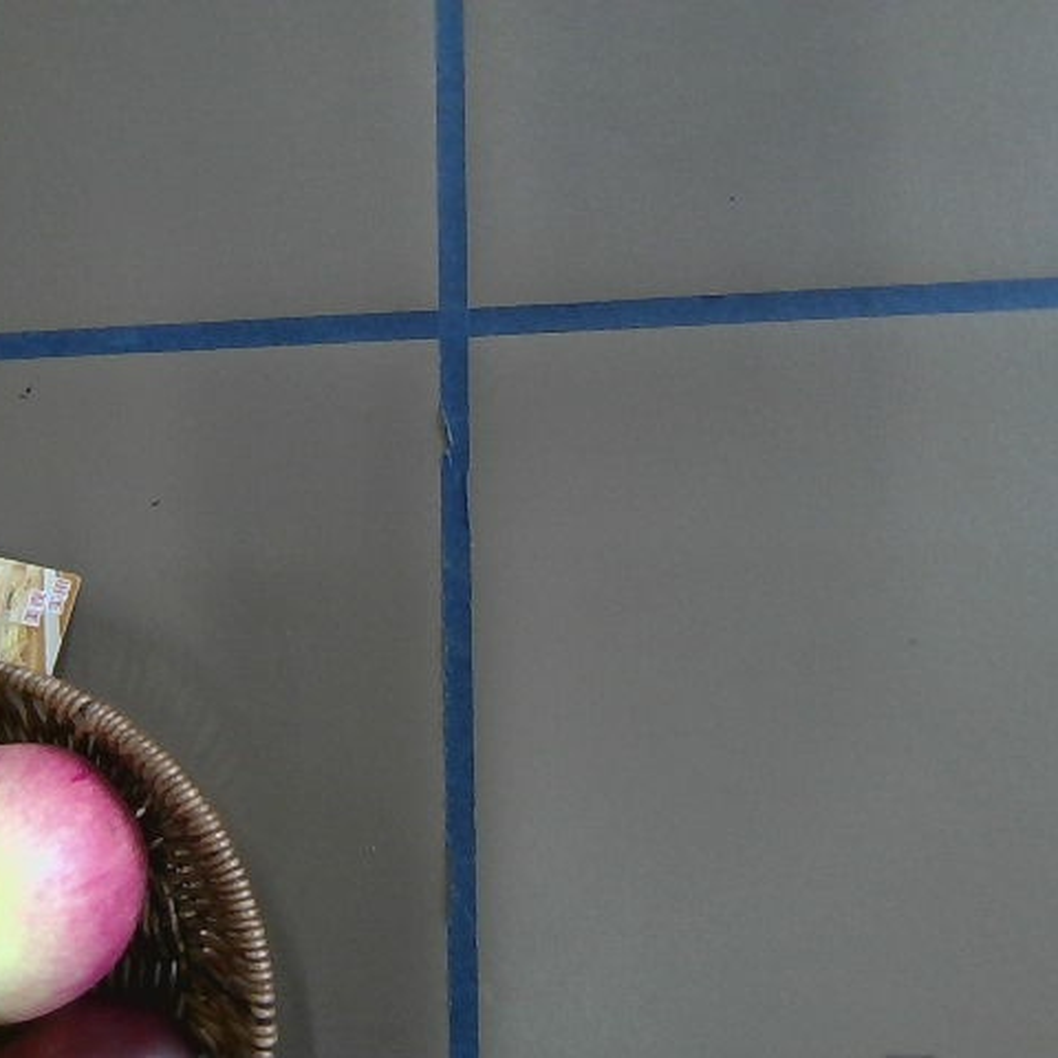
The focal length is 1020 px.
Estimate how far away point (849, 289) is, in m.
0.343
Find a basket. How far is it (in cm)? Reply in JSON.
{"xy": [195, 964], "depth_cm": 35.0}
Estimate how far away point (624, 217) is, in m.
0.353
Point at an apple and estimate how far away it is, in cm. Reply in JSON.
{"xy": [54, 843], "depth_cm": 29.8}
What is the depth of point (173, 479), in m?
0.370
